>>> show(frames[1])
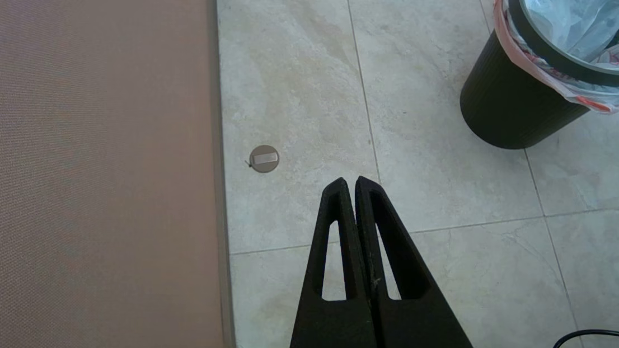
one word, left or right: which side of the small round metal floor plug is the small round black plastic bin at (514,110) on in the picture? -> right
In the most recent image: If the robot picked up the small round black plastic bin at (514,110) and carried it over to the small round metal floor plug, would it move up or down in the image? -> down
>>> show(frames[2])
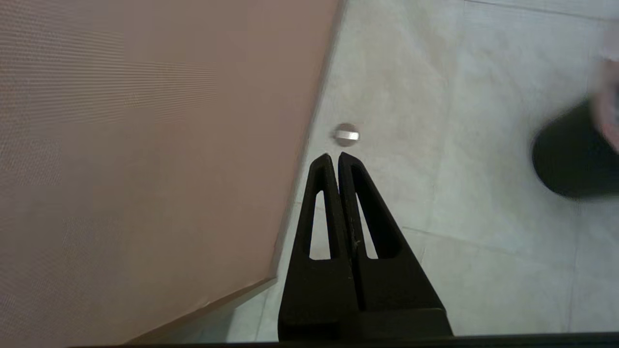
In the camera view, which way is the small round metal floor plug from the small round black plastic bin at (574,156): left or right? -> left
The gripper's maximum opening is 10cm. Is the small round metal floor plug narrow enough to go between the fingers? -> Yep.
